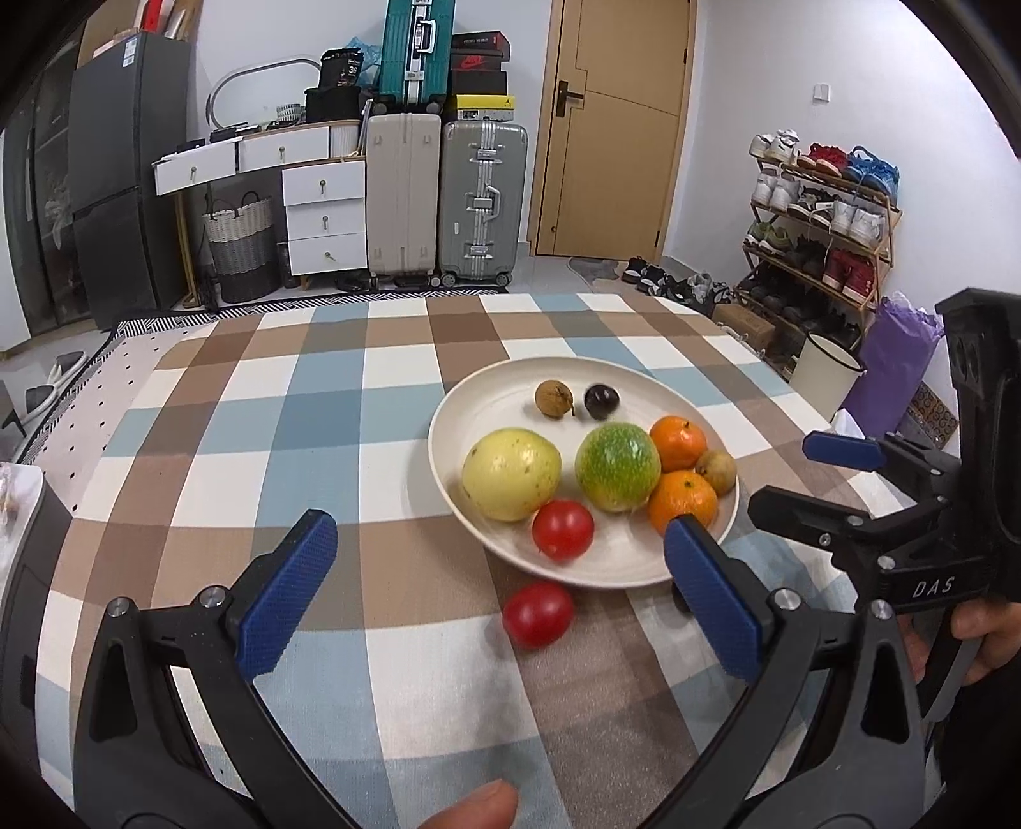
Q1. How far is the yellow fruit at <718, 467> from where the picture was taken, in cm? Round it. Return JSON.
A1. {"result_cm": 24}

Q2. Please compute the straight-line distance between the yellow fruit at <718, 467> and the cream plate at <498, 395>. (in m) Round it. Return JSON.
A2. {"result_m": 0.19}

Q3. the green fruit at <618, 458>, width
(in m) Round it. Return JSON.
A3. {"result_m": 0.05}

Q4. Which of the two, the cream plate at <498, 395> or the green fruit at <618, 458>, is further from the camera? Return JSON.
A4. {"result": "cream plate"}

